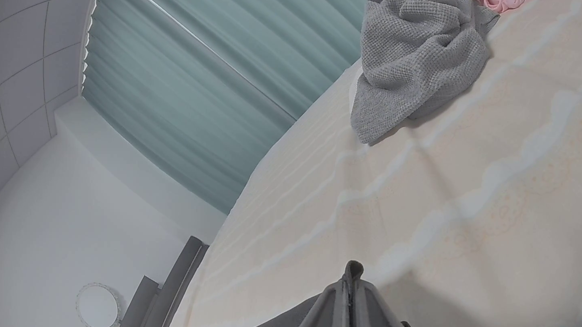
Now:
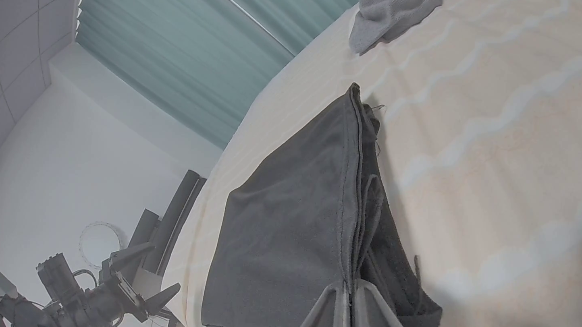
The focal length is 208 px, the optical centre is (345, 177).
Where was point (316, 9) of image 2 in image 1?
[314, 71]
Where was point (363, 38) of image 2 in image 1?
[373, 119]
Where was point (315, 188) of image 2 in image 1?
out of view
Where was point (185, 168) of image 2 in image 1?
[187, 234]
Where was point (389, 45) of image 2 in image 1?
[423, 135]
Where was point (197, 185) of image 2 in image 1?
[199, 252]
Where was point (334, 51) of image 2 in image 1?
[333, 126]
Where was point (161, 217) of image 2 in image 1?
[161, 285]
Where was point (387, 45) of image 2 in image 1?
[418, 134]
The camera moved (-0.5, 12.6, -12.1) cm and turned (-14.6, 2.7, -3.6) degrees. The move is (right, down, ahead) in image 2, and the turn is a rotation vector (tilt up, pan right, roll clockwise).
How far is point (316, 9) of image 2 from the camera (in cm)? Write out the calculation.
Match in image 1: (314, 71)
Lens distortion: too large to triangulate
Depth by eye: about 122.3 cm
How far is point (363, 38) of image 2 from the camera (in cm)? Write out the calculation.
Match in image 1: (373, 119)
Lens distortion: too large to triangulate
Depth by eye: about 31.8 cm
